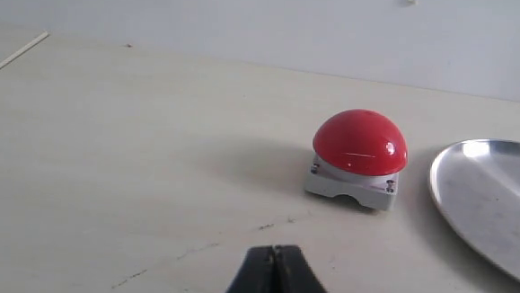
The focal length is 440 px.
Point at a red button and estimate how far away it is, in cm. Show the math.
Pixel: (358, 141)
Edges: (312, 144), (403, 168)
Apparent size = sqrt((403 - 312)^2 + (168 - 144)^2) = 94 px
Actual size ≈ 8.8 cm
Distance from the camera = focal length * actual size / apparent size = 440 * 8.8 / 94 = 41.2 cm
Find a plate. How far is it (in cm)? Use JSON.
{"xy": [504, 208], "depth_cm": 45.6}
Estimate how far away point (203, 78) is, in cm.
62.4
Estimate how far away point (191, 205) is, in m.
0.40
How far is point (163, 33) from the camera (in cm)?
67.2
